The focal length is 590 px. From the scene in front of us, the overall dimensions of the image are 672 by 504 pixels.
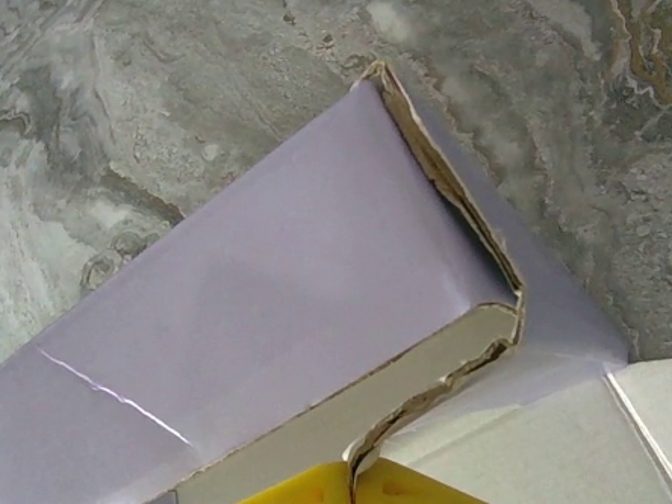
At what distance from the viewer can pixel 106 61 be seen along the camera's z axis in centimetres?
40.5

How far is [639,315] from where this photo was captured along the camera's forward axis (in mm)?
187

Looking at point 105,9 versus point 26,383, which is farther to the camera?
point 105,9

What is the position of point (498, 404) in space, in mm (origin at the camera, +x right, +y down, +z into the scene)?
(55, 52, 197)

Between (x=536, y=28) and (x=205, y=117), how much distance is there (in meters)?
0.181

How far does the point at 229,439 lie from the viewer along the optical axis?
0.080m

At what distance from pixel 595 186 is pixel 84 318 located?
174 millimetres

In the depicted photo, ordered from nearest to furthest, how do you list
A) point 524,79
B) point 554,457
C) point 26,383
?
1. point 26,383
2. point 554,457
3. point 524,79

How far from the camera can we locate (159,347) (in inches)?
3.59

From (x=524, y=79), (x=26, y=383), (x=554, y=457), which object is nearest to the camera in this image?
(x=26, y=383)

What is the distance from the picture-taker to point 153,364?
9.1 cm

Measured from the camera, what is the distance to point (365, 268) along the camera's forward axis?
0.244 feet

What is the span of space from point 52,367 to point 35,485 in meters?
0.020

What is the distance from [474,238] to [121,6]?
1.365 feet

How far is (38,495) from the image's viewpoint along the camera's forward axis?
0.320ft

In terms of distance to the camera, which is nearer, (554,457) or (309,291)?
(309,291)

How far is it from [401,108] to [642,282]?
145 millimetres

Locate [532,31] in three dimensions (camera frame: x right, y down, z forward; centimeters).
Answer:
(7.9, -8.9, 23.8)

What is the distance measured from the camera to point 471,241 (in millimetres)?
73

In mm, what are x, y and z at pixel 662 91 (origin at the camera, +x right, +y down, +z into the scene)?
(114, -56, 204)

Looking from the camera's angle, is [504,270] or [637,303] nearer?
[504,270]

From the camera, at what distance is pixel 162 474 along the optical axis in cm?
8.5

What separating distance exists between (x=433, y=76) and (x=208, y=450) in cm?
21.2
